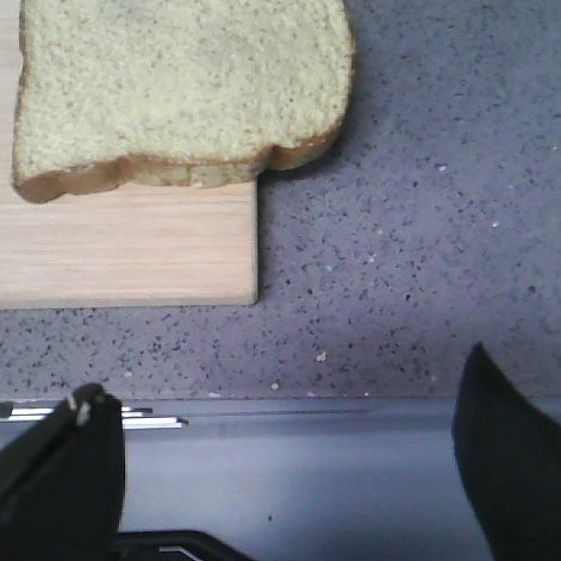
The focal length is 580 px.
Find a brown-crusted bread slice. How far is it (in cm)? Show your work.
Position in the image: (199, 87)
Opposite edges: (19, 95), (348, 95)
Size in pixels = 348 − 19 = 329 px
Real size ≈ 13.6 cm
Distance = focal length × real size / size in pixels = 580 × 13.6 / 329 = 24.0 cm
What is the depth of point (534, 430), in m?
0.089
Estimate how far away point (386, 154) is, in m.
0.273
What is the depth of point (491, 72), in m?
0.287
